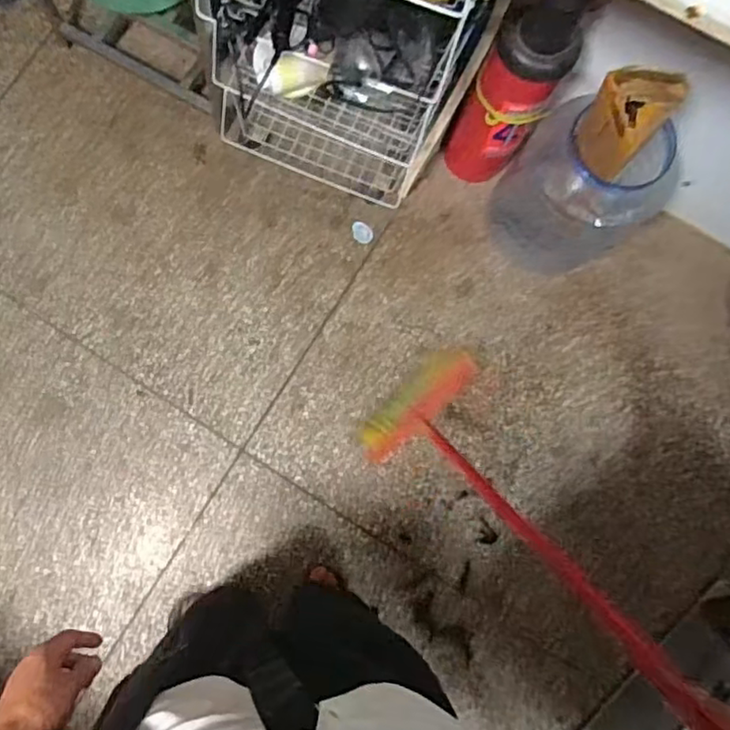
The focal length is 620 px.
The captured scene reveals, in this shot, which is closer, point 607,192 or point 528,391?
point 607,192

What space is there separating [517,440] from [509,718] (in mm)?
517

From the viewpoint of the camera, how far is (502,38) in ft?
3.438

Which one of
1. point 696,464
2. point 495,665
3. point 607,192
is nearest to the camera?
point 607,192

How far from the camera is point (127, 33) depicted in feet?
4.367

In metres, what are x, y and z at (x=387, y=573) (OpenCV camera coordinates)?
(0.035, 0.410, 1.238)

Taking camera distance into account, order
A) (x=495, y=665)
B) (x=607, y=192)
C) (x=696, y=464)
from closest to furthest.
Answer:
1. (x=607, y=192)
2. (x=495, y=665)
3. (x=696, y=464)

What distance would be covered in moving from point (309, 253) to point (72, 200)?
20.96 inches

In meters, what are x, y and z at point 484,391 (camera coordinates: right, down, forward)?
(0.228, 0.053, 1.301)

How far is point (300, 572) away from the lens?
3.961 feet

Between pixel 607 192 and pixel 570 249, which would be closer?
pixel 607 192

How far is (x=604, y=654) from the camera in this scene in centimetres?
124.3

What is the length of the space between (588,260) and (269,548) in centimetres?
87.1

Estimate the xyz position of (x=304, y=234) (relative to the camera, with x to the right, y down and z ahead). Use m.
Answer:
(-0.137, -0.280, 1.328)

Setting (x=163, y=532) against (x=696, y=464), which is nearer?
(x=163, y=532)

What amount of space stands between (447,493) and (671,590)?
46.3 cm

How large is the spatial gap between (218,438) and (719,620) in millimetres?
956

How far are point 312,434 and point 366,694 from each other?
2.708 ft

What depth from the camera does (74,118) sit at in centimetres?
129.6

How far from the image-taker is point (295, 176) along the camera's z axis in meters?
1.329

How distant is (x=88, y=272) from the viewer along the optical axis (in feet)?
4.078

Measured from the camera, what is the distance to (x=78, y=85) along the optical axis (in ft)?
4.288

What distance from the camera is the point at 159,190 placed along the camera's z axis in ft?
4.291
